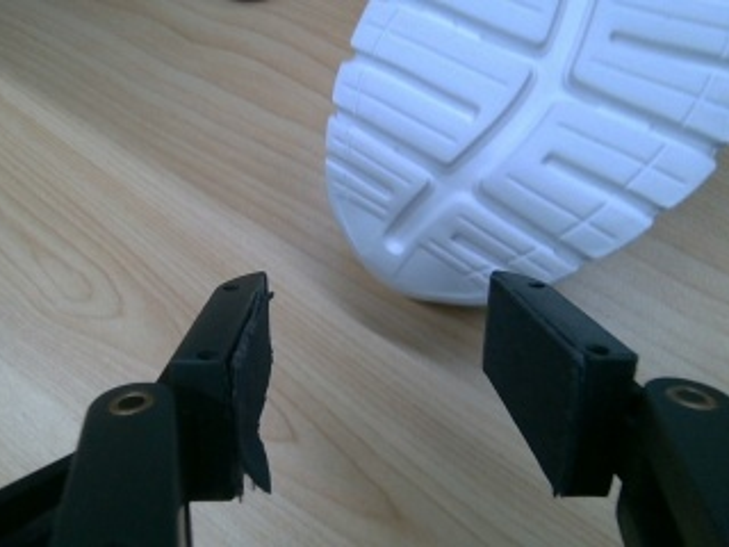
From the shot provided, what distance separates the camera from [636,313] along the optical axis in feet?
0.568

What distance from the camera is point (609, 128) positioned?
0.409 feet

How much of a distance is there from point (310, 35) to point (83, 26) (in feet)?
0.339

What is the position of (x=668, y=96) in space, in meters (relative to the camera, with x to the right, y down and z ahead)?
(0.072, -0.042, 0.121)

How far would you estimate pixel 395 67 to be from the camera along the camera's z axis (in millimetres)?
136

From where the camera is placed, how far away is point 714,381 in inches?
6.53

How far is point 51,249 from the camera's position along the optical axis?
0.177 m

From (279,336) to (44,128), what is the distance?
0.438 ft

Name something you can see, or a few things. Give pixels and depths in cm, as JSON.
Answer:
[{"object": "light wooden table", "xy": [26, 192], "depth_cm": 18.5}, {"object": "white shoe", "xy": [563, 126], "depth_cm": 12.7}]

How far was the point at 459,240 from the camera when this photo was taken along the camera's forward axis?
0.139 metres

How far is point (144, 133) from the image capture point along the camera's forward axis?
19.5cm

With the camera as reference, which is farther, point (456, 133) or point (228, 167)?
point (228, 167)

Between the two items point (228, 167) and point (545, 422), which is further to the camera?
point (228, 167)

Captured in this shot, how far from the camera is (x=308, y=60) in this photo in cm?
20.8

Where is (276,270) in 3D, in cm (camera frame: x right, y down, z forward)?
(-3.2, -0.1, 17.6)

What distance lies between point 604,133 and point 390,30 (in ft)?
0.203

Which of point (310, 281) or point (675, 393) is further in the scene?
point (310, 281)

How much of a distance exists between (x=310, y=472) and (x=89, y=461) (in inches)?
4.26
